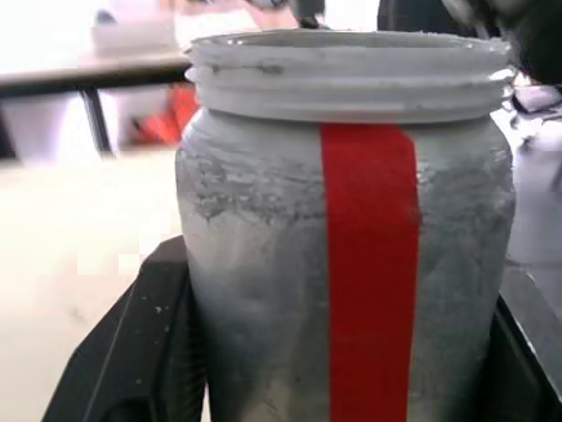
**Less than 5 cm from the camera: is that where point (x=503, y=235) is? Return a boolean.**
False

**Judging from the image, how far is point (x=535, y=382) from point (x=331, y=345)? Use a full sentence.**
The Euclidean distance from point (x=535, y=382) to point (x=331, y=345) measures 2.4 cm.

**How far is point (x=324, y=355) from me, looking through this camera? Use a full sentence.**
The distance between the lens and point (x=324, y=355) is 6.1 cm.

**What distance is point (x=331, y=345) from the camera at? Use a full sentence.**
In camera coordinates, point (x=331, y=345) has a depth of 6.0 cm.

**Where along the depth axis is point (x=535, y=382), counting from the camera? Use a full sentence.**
The estimated depth of point (x=535, y=382) from the camera is 5.9 cm.

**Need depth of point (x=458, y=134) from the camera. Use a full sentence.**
From the lens, point (x=458, y=134) is about 6.1 cm away.

